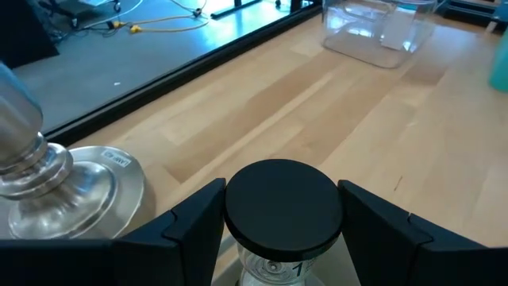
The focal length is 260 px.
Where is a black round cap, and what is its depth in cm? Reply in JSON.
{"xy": [282, 206], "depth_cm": 9.5}
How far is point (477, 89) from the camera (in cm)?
38.1
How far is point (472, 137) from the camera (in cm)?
31.3
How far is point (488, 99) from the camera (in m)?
0.364
